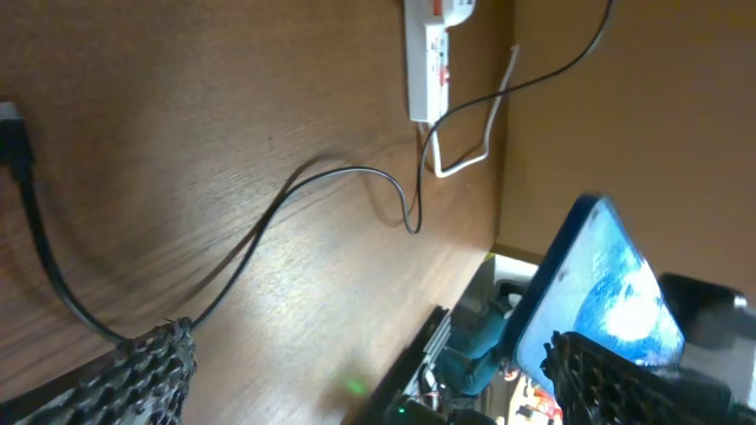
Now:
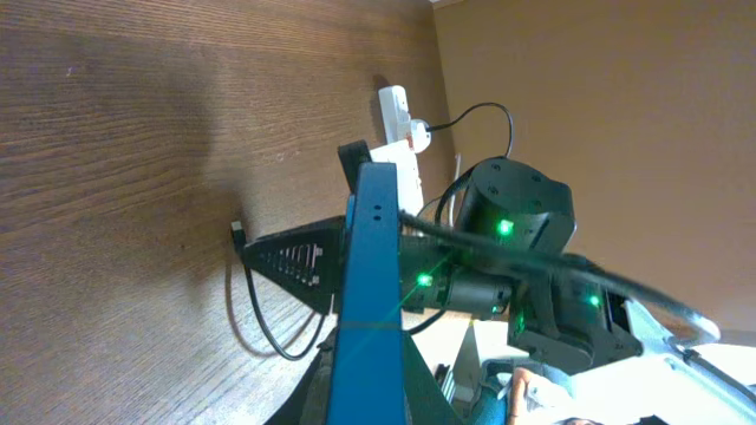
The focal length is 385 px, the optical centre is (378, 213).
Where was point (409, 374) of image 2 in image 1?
on the gripper
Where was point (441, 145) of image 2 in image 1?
[491, 27]
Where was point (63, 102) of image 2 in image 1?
out of view
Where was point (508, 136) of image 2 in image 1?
[592, 27]
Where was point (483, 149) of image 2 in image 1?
[552, 42]
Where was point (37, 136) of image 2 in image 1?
out of view
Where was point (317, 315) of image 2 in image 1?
[231, 266]
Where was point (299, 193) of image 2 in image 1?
[201, 63]
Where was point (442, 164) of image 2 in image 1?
[487, 57]
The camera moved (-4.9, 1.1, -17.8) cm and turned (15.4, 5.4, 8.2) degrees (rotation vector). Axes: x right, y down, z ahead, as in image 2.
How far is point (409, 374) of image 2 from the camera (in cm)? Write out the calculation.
Same point in image 1: it moves with the camera, so can't triangulate
Estimated depth ≈ 6.9 cm
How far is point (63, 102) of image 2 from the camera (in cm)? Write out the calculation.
Same point in image 1: out of view, so can't triangulate
Estimated depth ≈ 21.7 cm
